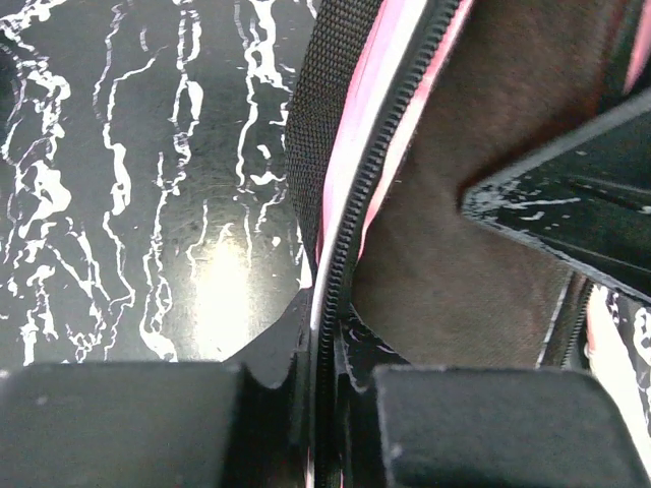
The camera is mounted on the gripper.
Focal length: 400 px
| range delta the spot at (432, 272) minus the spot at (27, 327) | -151 mm. |
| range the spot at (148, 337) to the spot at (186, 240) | 82 mm. |
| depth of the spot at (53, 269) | 301 mm. |
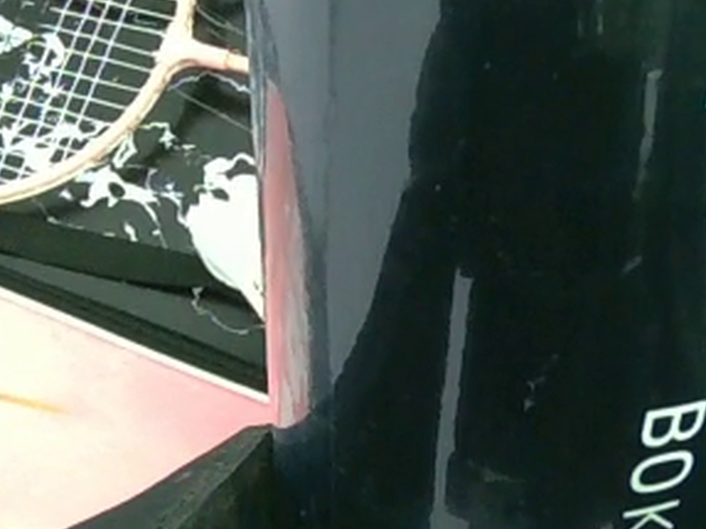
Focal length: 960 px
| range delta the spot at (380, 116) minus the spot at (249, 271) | -300 mm. |
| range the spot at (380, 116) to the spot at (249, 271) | 304 mm. |
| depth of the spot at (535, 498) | 102 mm. |
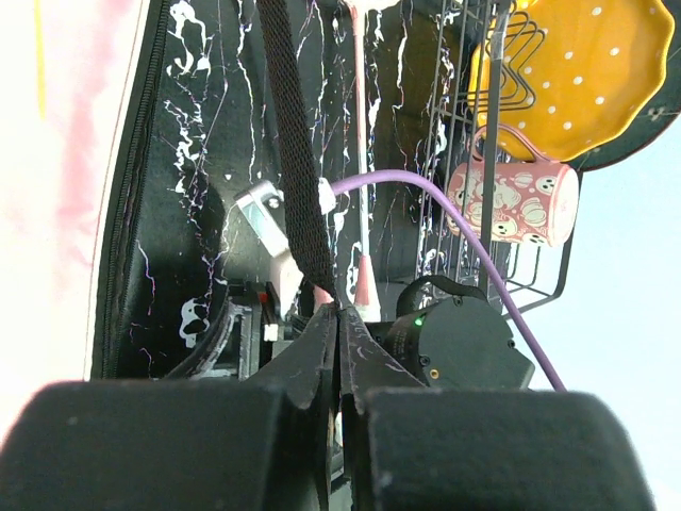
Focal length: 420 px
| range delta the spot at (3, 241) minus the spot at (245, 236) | -117 mm. |
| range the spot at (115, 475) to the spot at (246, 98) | 301 mm. |
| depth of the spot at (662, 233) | 612 mm. |
